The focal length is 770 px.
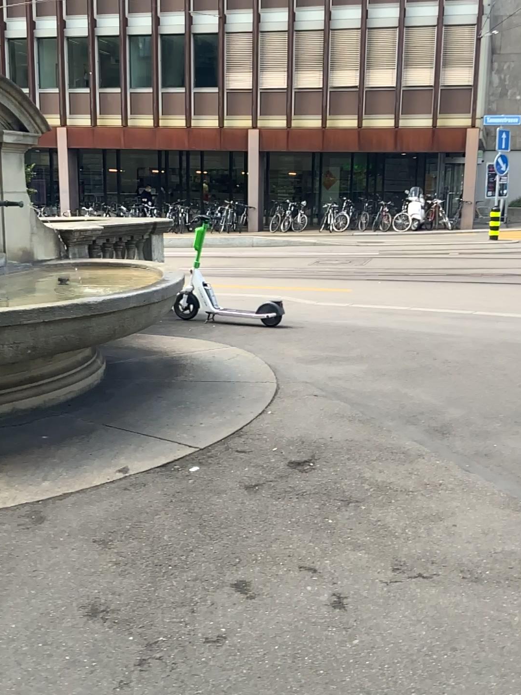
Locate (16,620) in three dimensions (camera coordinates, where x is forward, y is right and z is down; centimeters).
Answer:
(269, -82, 92)

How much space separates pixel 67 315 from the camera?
449 cm

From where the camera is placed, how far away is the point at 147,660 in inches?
96.8

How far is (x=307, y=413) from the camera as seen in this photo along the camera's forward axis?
16.1 feet

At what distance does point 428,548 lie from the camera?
10.4 ft

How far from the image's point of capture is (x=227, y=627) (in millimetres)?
2623

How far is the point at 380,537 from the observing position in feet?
10.7

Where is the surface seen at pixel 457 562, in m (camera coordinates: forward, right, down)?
(3.04, 0.77, 0.84)

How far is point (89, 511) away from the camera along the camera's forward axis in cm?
352

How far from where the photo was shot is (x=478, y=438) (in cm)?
445

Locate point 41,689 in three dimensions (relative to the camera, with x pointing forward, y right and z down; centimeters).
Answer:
(233, -64, 100)

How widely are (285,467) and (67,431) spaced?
1.37m

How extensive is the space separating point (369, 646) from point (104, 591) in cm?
99

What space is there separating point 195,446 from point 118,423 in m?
0.62

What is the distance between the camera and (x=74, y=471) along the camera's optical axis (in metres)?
3.96
